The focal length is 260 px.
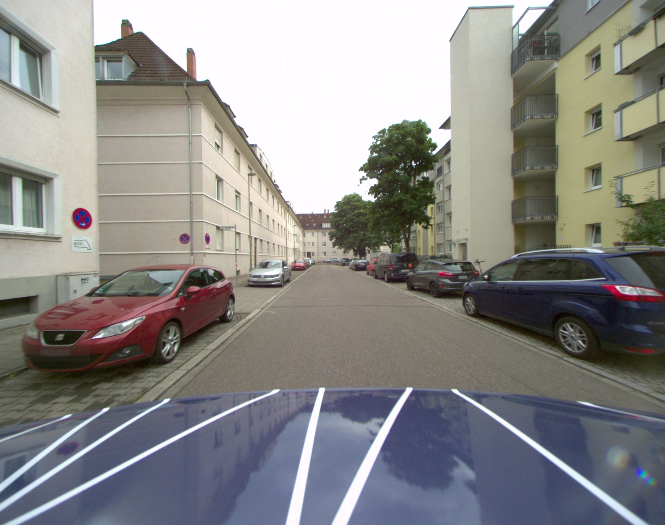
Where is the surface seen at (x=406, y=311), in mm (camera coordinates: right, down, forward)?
(2310, 1537, 8313)

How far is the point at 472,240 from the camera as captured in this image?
51.5ft

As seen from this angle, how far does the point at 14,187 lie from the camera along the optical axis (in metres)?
5.34

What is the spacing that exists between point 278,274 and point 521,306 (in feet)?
34.6

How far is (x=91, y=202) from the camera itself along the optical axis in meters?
6.97

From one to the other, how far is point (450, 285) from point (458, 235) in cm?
915

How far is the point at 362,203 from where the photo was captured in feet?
203

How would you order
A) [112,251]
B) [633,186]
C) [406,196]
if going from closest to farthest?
[633,186] < [112,251] < [406,196]

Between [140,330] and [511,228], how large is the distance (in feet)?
60.1

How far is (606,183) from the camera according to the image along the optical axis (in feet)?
39.9

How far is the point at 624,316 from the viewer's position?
3.54m

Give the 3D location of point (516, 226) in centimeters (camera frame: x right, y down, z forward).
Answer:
(1107, -215, 1604)

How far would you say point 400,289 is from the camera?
14098 millimetres

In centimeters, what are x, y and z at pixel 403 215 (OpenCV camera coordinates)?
(797, -535, 2969)

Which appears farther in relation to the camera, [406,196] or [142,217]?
[406,196]

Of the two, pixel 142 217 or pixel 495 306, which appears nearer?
pixel 495 306

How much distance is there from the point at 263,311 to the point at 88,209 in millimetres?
5629

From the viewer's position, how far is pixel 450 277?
30.8ft

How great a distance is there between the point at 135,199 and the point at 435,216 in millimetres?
33538

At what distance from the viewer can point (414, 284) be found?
1166 centimetres

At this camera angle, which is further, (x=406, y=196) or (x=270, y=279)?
(x=406, y=196)

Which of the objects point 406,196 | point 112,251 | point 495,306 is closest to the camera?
point 495,306

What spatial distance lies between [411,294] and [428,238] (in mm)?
30912
